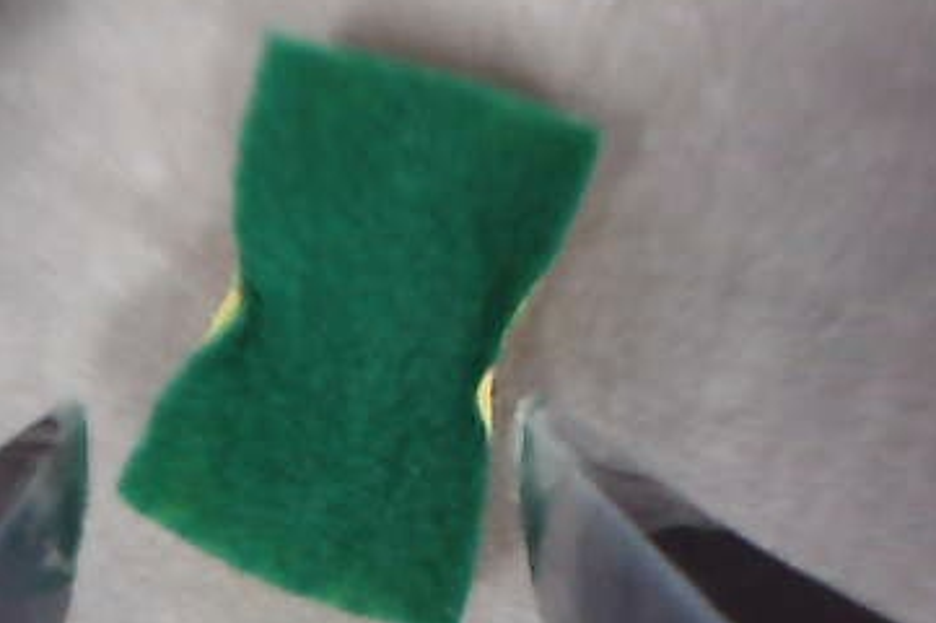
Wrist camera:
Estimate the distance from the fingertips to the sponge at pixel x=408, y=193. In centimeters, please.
9.4 cm

